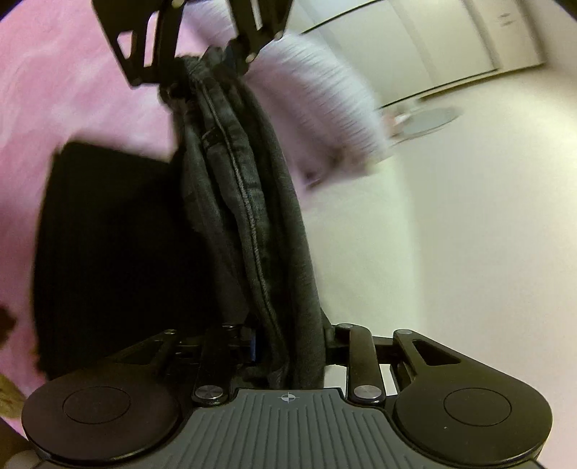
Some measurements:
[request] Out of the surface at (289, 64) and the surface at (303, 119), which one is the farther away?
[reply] surface at (303, 119)
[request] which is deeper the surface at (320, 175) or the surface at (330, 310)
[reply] surface at (320, 175)
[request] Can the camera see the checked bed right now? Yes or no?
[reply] No.
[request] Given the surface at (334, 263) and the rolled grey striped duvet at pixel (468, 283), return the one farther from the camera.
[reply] Not in this picture.
